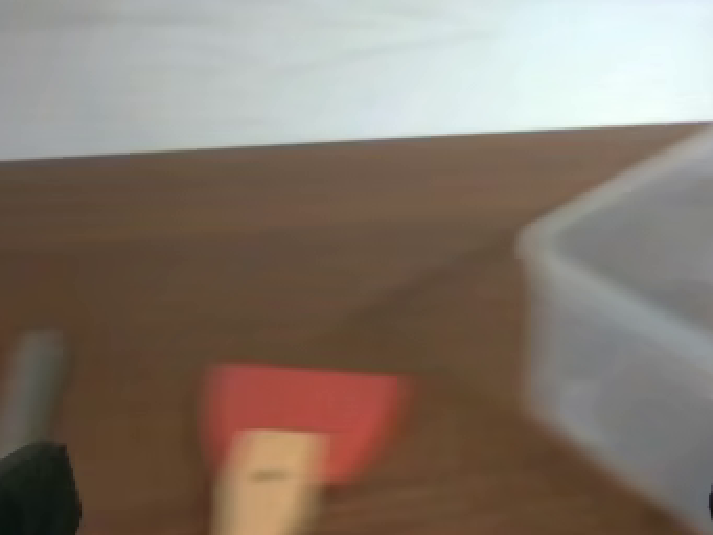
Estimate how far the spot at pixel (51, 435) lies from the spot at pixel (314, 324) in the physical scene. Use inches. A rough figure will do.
6 inches.

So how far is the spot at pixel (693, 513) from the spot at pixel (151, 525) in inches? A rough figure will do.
9 inches.

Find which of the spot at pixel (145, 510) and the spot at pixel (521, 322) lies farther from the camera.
The spot at pixel (521, 322).

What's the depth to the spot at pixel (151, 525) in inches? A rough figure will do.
12 inches.

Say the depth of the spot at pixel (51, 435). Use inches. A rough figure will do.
13 inches.

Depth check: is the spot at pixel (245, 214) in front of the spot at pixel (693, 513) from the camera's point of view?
No.

